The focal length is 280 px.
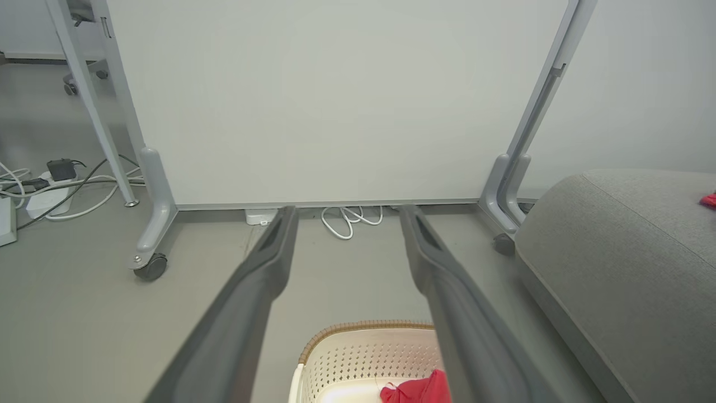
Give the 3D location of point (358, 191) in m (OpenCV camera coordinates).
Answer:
(0.001, -0.005, 0.802)

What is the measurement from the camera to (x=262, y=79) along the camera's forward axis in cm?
58.9

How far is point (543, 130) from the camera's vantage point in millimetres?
794

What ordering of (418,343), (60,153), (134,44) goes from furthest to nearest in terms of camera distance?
(60,153) > (134,44) > (418,343)

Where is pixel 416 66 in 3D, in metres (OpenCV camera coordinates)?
(0.136, -0.295, 0.631)

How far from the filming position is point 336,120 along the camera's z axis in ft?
2.20

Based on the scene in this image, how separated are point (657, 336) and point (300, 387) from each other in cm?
50.0

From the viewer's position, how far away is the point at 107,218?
76.3cm

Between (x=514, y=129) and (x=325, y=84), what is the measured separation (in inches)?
21.60

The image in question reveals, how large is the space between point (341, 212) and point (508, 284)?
20.37 inches

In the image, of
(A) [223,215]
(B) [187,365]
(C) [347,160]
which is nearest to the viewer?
(B) [187,365]

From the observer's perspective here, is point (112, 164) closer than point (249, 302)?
No

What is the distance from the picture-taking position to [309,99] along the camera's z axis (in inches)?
24.81

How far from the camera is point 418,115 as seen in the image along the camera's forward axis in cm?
69.9

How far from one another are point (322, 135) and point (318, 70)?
15.4cm

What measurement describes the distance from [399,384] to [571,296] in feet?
1.18

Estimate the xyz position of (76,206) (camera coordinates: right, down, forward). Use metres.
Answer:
(-0.856, 0.041, 0.789)

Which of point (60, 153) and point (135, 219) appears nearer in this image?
point (135, 219)

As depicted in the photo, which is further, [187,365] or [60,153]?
[60,153]

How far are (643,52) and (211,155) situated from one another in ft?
3.80

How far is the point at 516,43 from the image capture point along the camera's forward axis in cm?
63.7

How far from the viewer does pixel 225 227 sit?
78.0 cm

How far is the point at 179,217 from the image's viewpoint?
2.606ft
